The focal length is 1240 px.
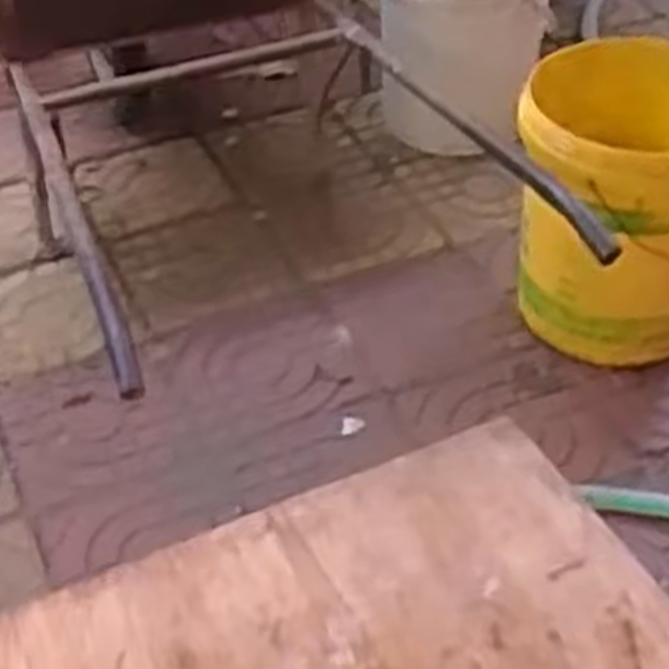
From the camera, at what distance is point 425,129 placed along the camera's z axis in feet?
7.61

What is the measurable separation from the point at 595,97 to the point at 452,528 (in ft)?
3.74

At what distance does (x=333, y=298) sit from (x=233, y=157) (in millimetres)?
514

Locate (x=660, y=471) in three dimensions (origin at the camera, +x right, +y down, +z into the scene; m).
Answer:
(0.412, 0.173, 1.630)

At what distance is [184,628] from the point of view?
2.480ft

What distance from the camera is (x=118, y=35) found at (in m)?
1.89

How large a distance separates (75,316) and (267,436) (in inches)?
14.23

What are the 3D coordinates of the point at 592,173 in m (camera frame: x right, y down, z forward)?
(0.323, -0.203, 1.579)

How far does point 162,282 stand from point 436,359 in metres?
0.48

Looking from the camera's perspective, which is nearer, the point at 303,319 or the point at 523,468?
the point at 523,468

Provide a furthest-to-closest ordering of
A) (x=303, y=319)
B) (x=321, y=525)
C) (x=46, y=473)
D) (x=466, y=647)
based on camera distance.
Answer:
(x=303, y=319), (x=46, y=473), (x=321, y=525), (x=466, y=647)

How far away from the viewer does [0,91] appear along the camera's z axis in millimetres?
2355

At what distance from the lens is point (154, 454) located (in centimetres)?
166.6

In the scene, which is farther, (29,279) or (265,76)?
(265,76)

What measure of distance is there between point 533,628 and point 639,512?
856 mm

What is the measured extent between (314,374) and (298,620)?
1031 mm

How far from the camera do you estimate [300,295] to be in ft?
6.24

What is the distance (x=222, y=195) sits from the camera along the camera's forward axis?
2.09 meters

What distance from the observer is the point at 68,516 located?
1.63 m

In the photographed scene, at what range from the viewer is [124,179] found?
213.7 cm

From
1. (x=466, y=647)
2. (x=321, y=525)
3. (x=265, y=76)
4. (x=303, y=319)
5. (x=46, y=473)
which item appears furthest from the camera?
(x=265, y=76)

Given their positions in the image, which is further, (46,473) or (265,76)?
(265,76)

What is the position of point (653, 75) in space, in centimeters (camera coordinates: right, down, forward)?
(44.4, -36.2, 174.9)
